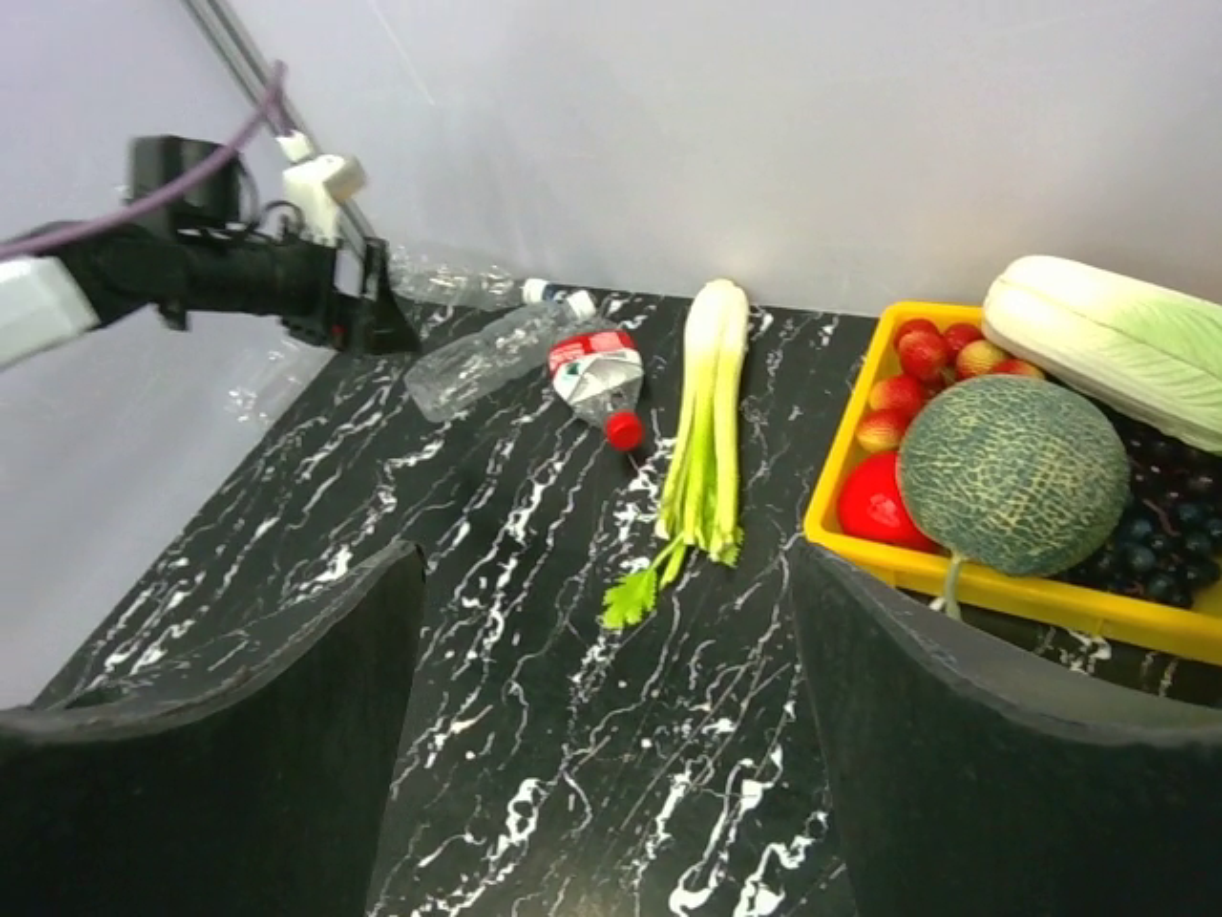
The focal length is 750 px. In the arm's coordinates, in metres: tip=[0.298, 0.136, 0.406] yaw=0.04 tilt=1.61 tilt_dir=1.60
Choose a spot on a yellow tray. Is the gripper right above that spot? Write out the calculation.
Yellow tray: pixel (1190, 635)
Spot straight below the gripper: below the picture
Error right in the picture ≈ 0.237 m
Error up in the picture ≈ 0.122 m
Picture right, in the arm's axes = (cos(yaw), sin(yaw)) = (cos(0.04), sin(0.04)) = (0.999, 0.040)
Picture up, in the arm's axes = (-sin(yaw), cos(yaw)) = (-0.040, 0.999)
Move = error right × picture right + error up × picture up = 0.237 × (0.999, 0.040) + 0.122 × (-0.040, 0.999) = (0.232, 0.131) m
Goal = tip + move = (0.298, 0.136) + (0.232, 0.131) = (0.530, 0.267) m
Distance to move = √(0.232² + 0.131²) = 0.266 m
Lined up (within 0.02 m)? 0.266 ≥ 0.02, so no
